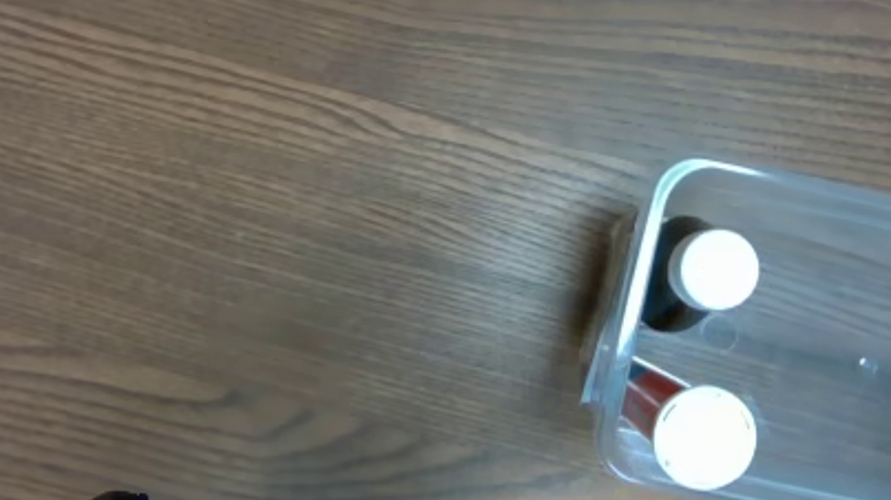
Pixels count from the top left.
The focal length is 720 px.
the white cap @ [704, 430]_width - 0.035 m.
